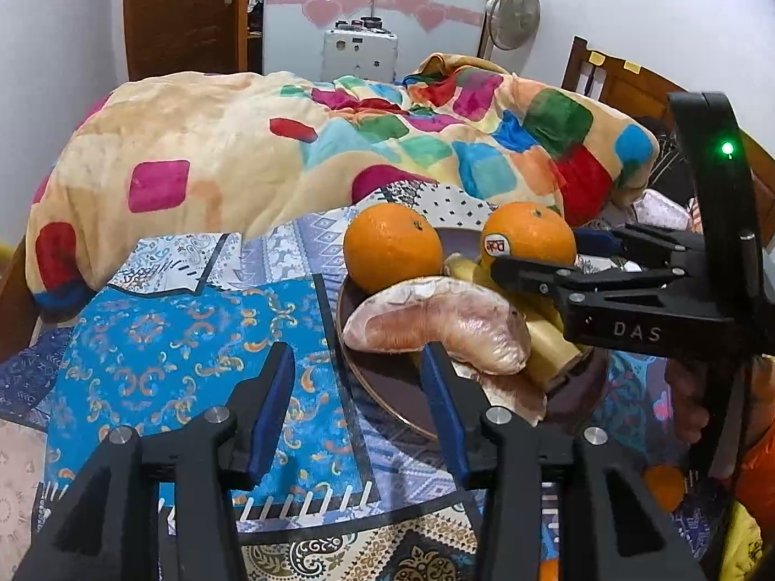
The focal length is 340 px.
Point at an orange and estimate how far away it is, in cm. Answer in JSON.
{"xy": [390, 244], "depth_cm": 20.1}
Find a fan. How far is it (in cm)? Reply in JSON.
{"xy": [515, 8], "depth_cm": 120.1}
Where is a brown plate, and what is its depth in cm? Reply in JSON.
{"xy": [390, 377], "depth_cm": 18.0}
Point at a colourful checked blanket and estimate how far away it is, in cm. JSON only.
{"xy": [188, 152], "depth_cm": 43.1}
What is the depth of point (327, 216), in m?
0.39
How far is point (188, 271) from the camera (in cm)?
30.7
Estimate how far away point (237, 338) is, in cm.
20.6
